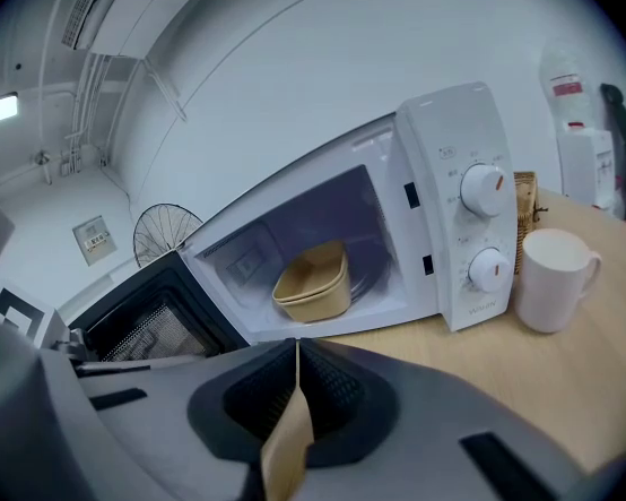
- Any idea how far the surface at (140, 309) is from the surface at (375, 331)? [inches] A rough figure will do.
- That's roughly 15 in.
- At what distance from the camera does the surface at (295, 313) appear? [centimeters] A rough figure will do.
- Its depth is about 26 cm.
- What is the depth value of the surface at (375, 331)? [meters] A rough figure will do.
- That's 0.26 m.
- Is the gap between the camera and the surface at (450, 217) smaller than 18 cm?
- Yep
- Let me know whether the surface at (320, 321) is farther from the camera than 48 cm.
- Nope
